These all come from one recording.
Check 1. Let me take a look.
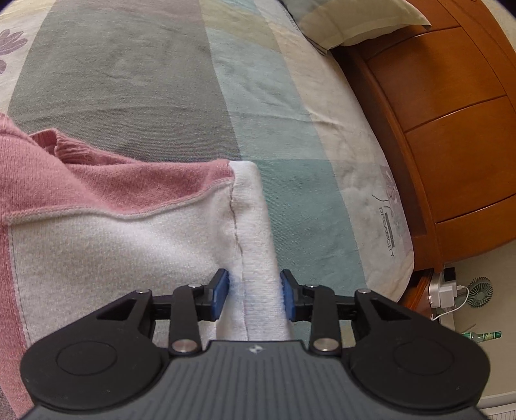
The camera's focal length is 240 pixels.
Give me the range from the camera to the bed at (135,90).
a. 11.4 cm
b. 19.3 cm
b. 19.3 cm

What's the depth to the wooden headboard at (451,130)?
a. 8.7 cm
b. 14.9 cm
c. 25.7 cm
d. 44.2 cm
d. 44.2 cm

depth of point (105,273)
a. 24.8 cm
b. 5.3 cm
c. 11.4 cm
c. 11.4 cm

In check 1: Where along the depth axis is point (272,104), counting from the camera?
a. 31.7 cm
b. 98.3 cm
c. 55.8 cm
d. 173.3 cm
a. 31.7 cm

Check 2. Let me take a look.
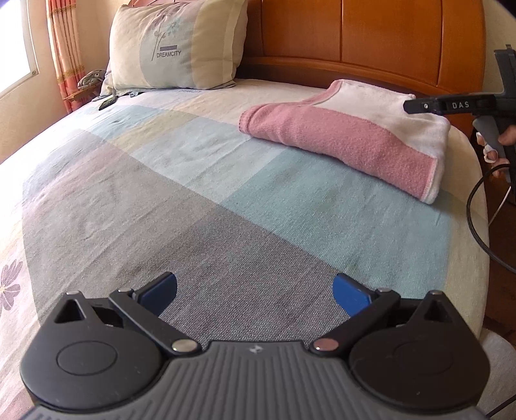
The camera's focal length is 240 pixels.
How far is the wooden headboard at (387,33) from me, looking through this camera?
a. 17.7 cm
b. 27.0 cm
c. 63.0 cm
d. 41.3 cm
d. 41.3 cm

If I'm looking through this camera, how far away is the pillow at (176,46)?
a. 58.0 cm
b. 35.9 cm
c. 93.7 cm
a. 58.0 cm

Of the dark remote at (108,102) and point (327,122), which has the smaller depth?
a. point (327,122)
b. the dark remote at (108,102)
a. point (327,122)

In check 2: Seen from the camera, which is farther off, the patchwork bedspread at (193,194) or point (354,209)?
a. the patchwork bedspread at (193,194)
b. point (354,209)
a. the patchwork bedspread at (193,194)

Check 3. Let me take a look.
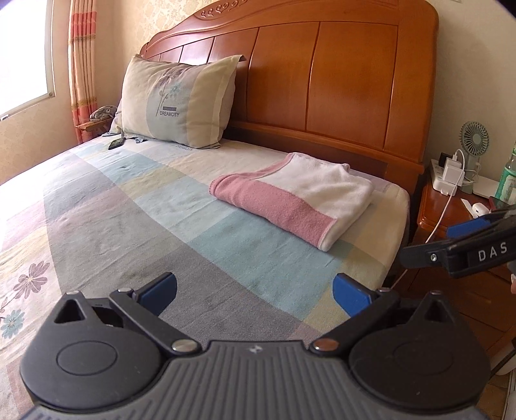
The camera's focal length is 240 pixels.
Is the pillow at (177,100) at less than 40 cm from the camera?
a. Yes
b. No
b. No

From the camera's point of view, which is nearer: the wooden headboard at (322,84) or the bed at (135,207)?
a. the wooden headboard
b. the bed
b. the bed

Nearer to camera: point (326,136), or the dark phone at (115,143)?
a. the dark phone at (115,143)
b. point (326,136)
b. point (326,136)

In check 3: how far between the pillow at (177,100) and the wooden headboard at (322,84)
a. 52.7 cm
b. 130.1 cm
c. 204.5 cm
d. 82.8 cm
a. 52.7 cm

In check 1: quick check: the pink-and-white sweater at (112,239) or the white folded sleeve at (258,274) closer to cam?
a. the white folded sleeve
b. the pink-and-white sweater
b. the pink-and-white sweater

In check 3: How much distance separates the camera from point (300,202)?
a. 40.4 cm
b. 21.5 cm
a. 40.4 cm

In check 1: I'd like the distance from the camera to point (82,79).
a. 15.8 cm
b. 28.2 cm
a. 15.8 cm

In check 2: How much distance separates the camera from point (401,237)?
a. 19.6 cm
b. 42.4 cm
a. 19.6 cm

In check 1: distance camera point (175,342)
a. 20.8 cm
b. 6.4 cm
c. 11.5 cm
b. 6.4 cm

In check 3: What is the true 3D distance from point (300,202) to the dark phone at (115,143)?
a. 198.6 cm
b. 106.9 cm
b. 106.9 cm

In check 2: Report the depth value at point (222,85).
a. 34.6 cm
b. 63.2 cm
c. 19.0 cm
b. 63.2 cm

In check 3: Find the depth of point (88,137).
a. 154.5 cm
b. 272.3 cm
a. 154.5 cm

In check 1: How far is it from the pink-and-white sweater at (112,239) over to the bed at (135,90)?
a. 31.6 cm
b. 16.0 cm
b. 16.0 cm

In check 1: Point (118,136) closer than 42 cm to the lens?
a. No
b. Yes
b. Yes

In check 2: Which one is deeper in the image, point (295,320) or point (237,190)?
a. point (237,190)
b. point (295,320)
a. point (237,190)

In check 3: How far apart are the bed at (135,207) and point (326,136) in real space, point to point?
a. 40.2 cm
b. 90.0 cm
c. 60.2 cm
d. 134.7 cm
c. 60.2 cm

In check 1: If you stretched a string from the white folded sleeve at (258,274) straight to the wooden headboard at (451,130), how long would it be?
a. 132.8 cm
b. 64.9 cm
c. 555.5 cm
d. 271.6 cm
b. 64.9 cm

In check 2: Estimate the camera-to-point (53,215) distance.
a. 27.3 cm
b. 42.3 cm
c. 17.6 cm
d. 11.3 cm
a. 27.3 cm

